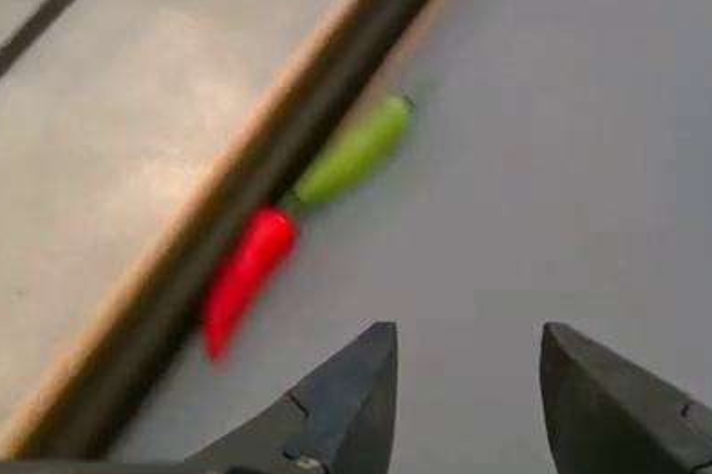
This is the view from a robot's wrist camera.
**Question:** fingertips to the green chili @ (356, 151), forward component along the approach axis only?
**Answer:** 11.5cm

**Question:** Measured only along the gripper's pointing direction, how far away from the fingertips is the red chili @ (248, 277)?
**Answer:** 8.4cm

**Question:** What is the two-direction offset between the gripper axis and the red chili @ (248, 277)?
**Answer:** left 6.8cm, down 2.2cm

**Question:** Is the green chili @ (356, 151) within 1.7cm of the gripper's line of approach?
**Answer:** no

